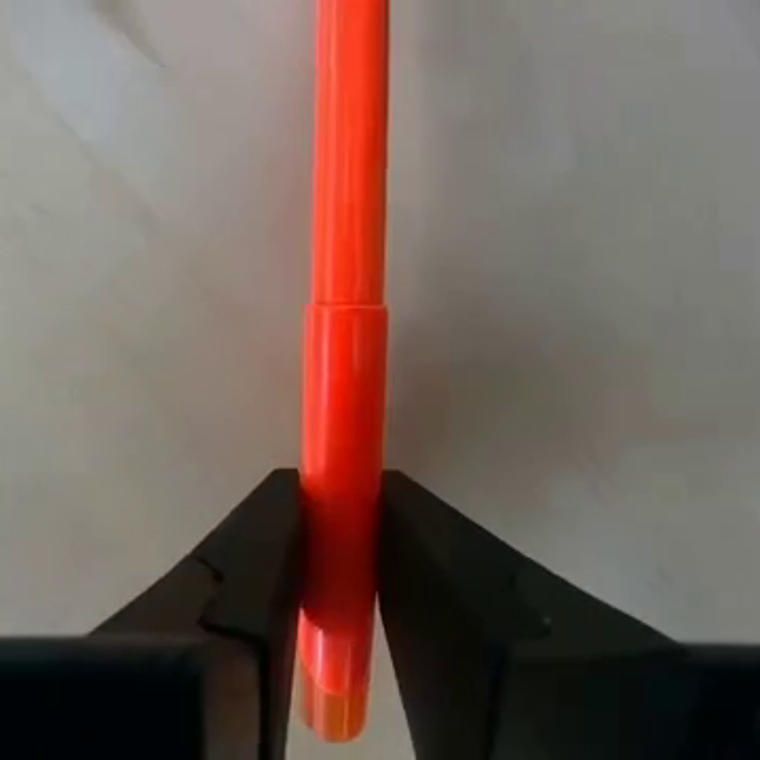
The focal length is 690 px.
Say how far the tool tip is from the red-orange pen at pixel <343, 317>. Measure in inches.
1.3 in.
